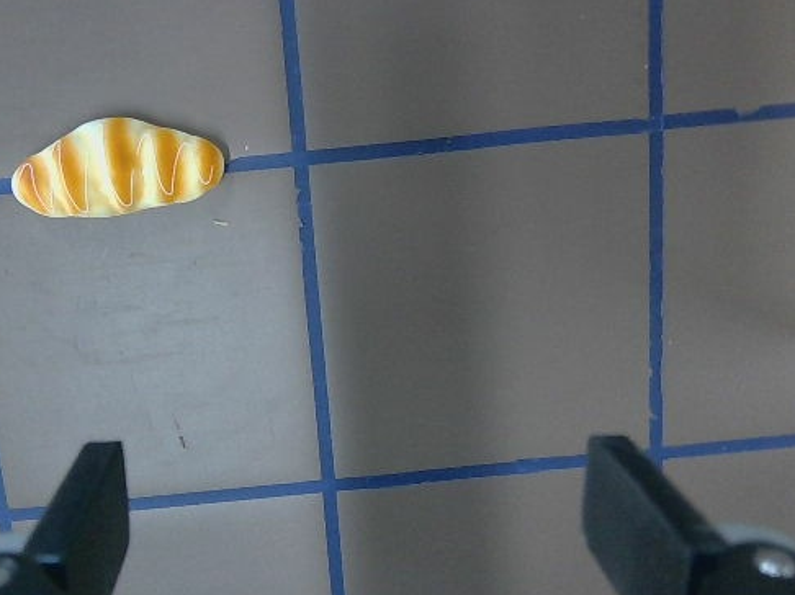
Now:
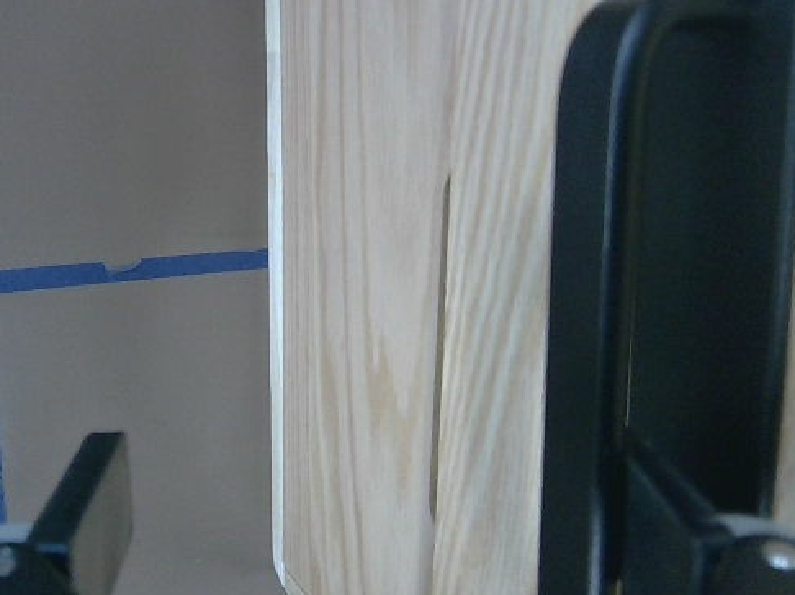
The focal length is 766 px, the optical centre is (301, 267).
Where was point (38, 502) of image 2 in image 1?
[682, 272]
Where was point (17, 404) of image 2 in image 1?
[675, 204]
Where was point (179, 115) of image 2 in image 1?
[791, 4]
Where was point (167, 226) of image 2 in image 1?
[779, 82]
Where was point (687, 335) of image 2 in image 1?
out of view
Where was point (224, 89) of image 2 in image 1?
out of view
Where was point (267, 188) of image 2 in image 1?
out of view
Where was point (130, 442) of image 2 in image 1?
[744, 236]
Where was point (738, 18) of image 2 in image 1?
out of view
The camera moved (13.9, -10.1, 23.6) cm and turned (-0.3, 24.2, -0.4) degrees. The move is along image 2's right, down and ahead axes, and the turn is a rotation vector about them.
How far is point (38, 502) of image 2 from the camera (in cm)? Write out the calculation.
Match in image 1: (682, 272)
Lens distortion: small
Without the rotation = (682, 272) rotated by (0.3, -24.2, 0.4) degrees = (331, 269)
Parallax in x = 331 − 38 = 293 px
Pixels from centre = 331 − 301 = 30 px
Depth = (focal length × move right − pixels from centre × move ahead) ÷ parallax = (766 × 13.9 − 30 × 23.6) ÷ 293 = (10647.4 − 708) ÷ 293 = 9939.4 ÷ 293 = 33.9 cm
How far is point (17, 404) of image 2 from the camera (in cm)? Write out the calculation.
Match in image 1: (675, 204)
Lens distortion: small
Without the rotation = (675, 204) rotated by (0.3, -24.2, 0.4) degrees = (326, 208)
Parallax in x = 326 − 17 = 309 px
Pixels from centre = 326 − 301 = 25 px
Depth = (focal length × move right − pixels from centre × move ahead) ÷ parallax = (766 × 13.9 − 25 × 23.6) ÷ 309 = (10647.4 − 590) ÷ 309 = 10057.4 ÷ 309 = 32.5 cm
